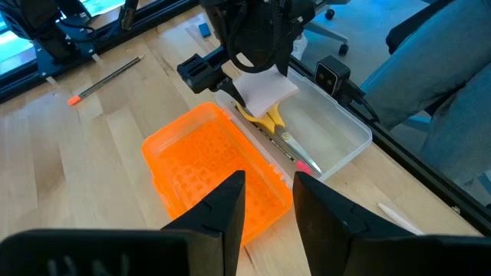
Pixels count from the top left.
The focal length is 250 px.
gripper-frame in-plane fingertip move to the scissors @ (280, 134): right by 3.9 cm / down by 6.7 cm
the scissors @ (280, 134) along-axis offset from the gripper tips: 26.7 cm
